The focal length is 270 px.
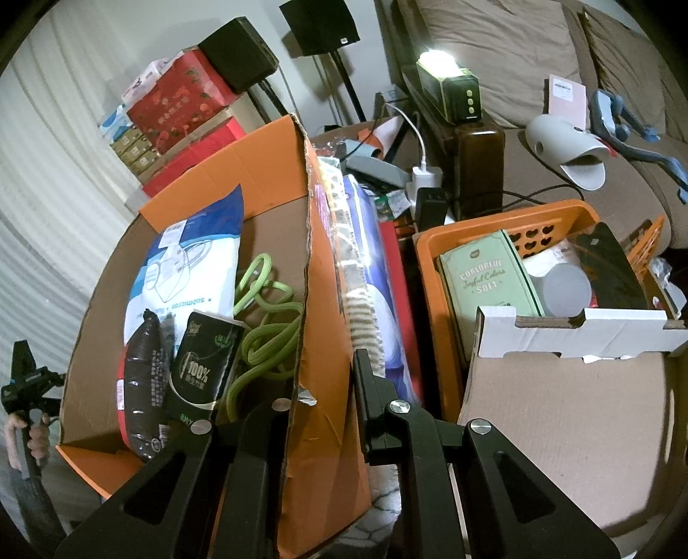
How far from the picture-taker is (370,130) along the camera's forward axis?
62.9 centimetres

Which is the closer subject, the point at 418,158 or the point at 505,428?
the point at 505,428

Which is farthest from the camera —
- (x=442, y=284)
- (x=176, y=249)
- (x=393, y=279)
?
(x=393, y=279)

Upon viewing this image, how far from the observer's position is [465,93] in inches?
10.19

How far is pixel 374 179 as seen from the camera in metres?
0.535

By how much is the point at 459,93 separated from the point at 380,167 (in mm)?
274

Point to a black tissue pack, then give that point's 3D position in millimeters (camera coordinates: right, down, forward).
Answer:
(201, 366), at (-79, 47, 136)

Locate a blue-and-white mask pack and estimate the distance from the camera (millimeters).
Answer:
[188,262], 211 millimeters

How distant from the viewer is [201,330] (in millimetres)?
148

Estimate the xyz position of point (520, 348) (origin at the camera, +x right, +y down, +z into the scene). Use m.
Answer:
(0.138, 0.047, 0.161)

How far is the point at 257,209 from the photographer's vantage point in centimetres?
29.2

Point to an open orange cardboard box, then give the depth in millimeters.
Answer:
(275, 181), 267 millimeters

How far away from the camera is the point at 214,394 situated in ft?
0.412

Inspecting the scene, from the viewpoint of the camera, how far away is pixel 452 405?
0.595 ft

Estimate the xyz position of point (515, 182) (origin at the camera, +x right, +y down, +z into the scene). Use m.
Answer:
(0.347, -0.202, 0.402)

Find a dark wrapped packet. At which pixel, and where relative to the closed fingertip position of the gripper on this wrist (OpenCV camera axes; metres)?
(142, 387), offset (-0.135, 0.033, 0.007)

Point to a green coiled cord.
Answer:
(267, 326)

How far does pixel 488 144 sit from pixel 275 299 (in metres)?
0.335

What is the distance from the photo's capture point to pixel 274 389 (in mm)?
147

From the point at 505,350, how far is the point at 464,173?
0.271 metres

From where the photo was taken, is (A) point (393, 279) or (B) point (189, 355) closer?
(B) point (189, 355)

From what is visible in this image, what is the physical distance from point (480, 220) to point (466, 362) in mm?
158
